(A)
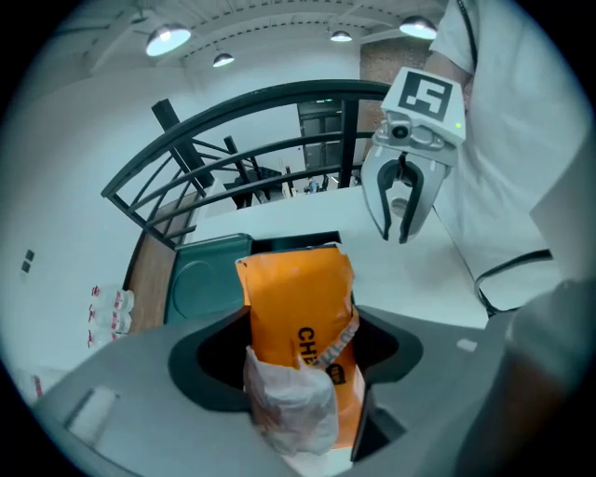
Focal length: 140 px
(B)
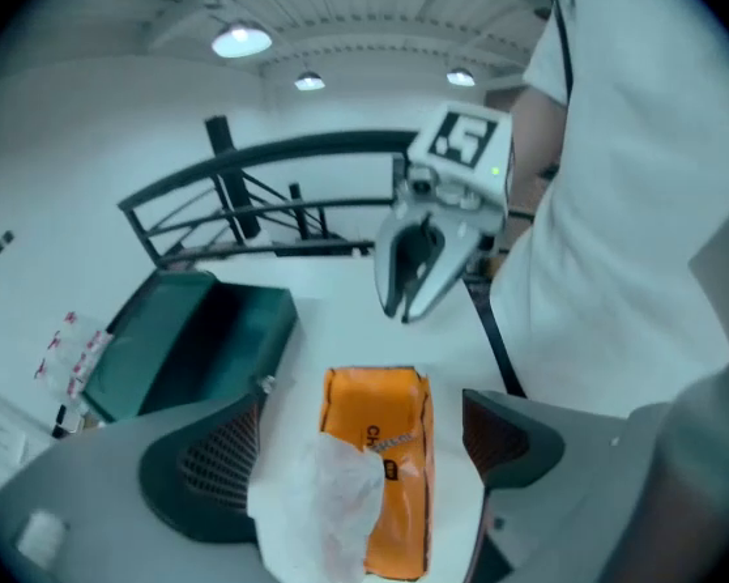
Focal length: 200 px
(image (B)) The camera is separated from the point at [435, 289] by 13.8 centimeters.
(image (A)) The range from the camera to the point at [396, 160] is 13.5 centimeters.
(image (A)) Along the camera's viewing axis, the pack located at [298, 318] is 8.1 centimeters out.
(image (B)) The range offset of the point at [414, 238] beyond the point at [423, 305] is 3.0 centimeters.
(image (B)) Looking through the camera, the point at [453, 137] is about 11.9 centimeters away.
